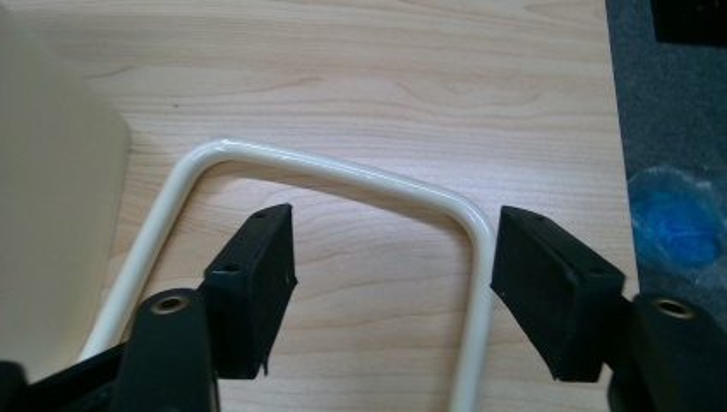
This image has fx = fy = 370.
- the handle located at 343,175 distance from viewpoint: 18.5 centimeters
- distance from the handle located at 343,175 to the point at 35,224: 12.5 centimeters
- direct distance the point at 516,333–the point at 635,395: 10.6 centimeters
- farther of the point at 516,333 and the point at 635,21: the point at 635,21
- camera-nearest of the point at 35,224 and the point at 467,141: the point at 35,224
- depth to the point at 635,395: 6.2 centimeters
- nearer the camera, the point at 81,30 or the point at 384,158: the point at 384,158
